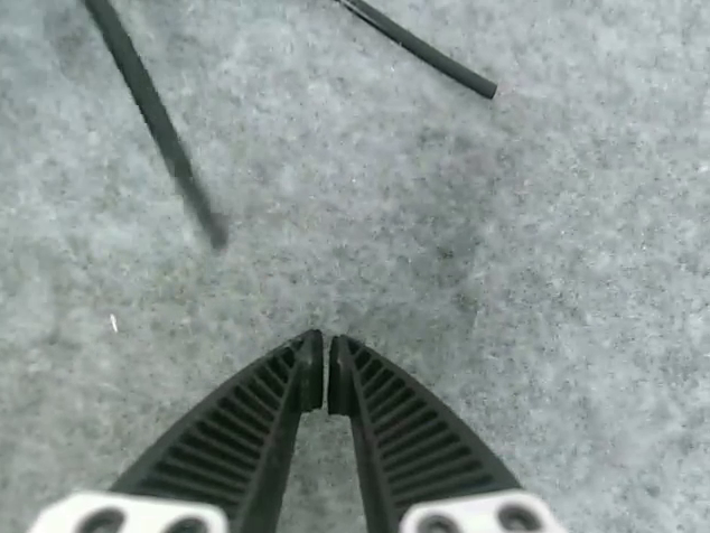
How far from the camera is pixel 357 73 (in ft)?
0.527

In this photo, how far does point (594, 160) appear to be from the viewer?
0.592 feet

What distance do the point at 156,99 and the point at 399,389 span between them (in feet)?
0.341

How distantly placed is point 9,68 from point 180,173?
5.1cm

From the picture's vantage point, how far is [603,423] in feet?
0.547

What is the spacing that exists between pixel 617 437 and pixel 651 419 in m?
0.015

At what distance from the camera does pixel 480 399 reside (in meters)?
0.157

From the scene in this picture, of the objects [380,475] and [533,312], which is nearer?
[380,475]

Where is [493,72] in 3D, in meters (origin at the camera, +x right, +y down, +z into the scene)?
(0.048, -0.067, 0.174)

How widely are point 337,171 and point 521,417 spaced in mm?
96

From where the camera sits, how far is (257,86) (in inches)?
5.97

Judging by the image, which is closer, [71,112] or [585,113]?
[71,112]

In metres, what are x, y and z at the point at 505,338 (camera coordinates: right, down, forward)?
(0.049, 0.023, 0.162)

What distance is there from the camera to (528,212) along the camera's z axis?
170mm

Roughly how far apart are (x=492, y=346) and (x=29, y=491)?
131 mm

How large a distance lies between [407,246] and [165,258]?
0.231 feet

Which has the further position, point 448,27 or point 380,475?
point 448,27

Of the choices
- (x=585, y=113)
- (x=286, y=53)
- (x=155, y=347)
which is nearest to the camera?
(x=155, y=347)

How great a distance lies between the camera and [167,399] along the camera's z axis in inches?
5.26

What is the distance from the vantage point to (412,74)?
0.544ft

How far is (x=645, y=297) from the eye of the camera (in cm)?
17.8

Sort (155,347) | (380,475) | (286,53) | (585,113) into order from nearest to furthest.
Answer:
(380,475), (155,347), (286,53), (585,113)

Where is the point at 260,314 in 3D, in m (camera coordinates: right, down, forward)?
(-0.027, 0.013, 0.143)
